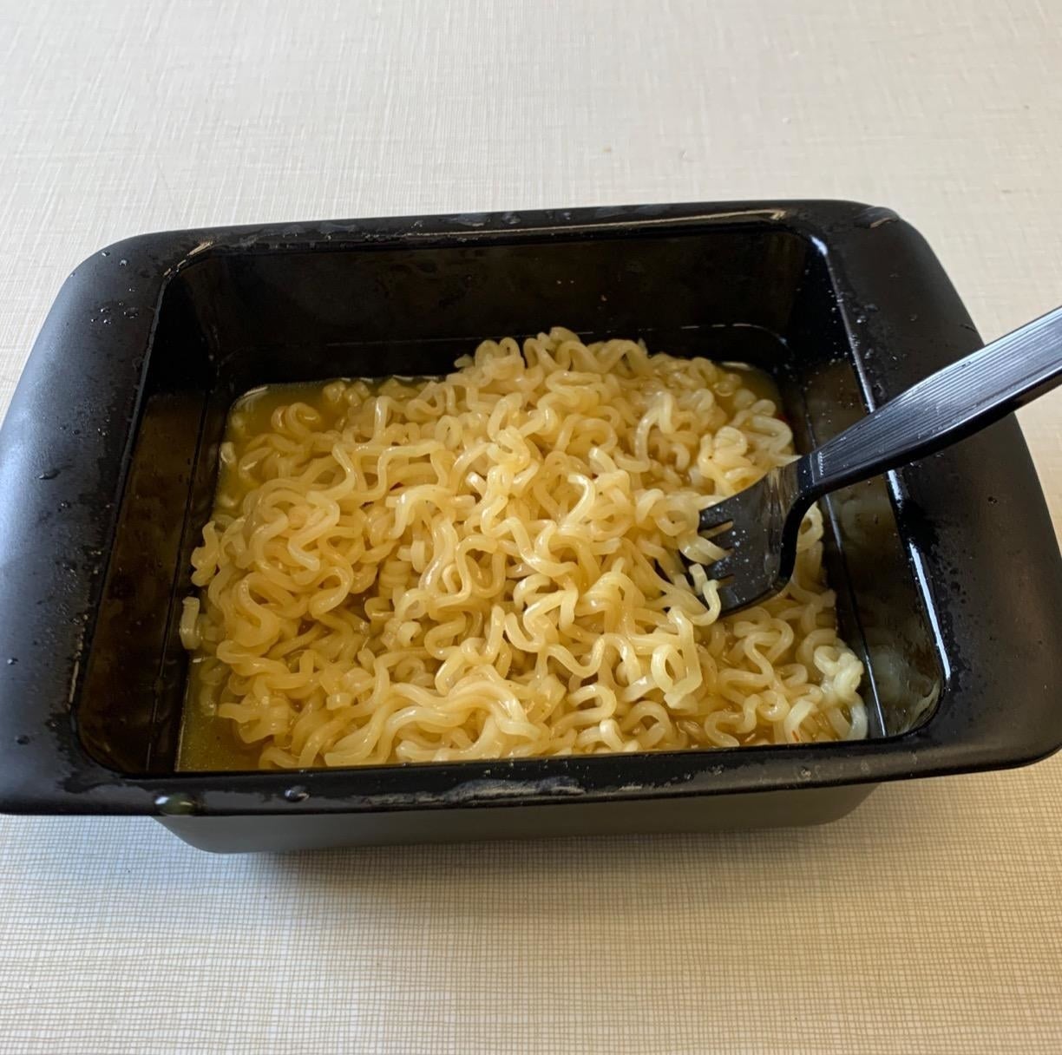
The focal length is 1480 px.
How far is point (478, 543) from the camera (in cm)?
28.5
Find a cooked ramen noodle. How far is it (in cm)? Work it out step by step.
Pixel: (505, 567)
Endpoints: (197, 567), (818, 567)
Size in the image = 818 - 197 = 621 px
Actual size ≈ 12.0 cm
Distance = focal length * actual size / size in the image = 1480 * 12.0 / 621 = 28.6 cm
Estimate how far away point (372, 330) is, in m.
0.309
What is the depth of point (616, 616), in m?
0.279
